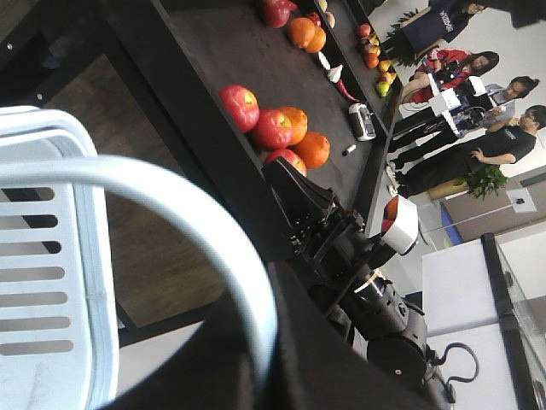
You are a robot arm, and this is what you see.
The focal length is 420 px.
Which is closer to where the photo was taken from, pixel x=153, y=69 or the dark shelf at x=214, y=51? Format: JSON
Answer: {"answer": "pixel x=153, y=69"}
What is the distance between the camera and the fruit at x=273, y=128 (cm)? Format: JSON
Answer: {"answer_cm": 92.8}
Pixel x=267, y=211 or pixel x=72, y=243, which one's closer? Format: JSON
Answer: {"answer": "pixel x=72, y=243"}
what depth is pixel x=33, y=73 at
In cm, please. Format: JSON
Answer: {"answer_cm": 93.3}
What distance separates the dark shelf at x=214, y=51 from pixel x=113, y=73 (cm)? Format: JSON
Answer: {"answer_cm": 27.8}
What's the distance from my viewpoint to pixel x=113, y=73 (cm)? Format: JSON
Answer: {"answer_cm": 83.2}
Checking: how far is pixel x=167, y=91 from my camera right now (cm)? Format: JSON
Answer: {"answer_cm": 75.5}
